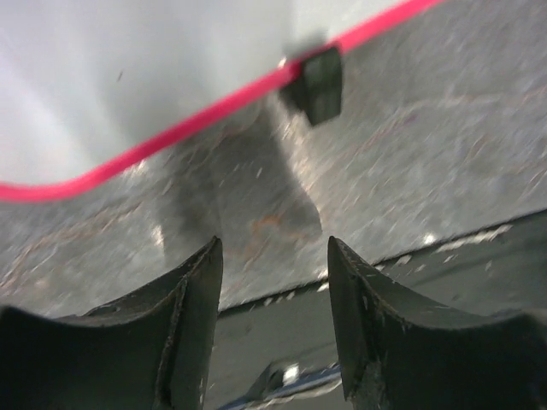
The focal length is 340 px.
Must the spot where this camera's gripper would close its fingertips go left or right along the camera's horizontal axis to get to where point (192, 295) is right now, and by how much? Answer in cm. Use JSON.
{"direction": "left", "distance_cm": 2.3}

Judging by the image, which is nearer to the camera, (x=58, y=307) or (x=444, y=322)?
(x=444, y=322)

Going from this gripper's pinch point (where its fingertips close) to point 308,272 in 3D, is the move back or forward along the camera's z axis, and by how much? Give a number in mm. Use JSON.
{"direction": "forward", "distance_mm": 18}

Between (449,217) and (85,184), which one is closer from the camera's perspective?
(85,184)

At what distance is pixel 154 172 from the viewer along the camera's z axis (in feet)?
0.45

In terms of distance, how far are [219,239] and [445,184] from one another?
113 mm

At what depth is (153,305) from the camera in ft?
0.27

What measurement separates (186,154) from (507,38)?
14.6 cm

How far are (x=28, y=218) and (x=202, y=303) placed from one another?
8.3 centimetres

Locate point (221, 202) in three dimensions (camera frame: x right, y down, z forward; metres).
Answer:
(-0.025, -0.002, 0.146)

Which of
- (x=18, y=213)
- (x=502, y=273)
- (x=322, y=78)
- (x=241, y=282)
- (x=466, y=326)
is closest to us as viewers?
(x=466, y=326)

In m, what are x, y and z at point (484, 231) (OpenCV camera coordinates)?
(0.111, 0.014, 0.180)

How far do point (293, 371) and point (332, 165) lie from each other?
119 mm

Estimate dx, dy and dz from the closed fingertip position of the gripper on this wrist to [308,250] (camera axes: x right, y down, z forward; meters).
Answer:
(0.017, 0.002, 0.014)

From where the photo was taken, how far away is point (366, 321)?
0.08m

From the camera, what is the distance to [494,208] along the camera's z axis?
176 mm

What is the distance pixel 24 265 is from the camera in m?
0.14

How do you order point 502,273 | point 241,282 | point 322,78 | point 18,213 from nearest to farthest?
point 322,78 → point 18,213 → point 241,282 → point 502,273

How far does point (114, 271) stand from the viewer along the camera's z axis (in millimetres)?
148

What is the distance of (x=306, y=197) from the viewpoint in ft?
0.50

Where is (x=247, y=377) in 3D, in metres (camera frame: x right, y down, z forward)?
(-0.017, 0.094, 0.182)

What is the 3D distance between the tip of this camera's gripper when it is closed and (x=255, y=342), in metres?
0.06

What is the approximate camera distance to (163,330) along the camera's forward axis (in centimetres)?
7.5

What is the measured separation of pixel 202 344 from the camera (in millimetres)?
112

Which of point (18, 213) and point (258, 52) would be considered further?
point (18, 213)

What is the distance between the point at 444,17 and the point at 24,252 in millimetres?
198

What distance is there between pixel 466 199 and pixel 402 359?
136 millimetres
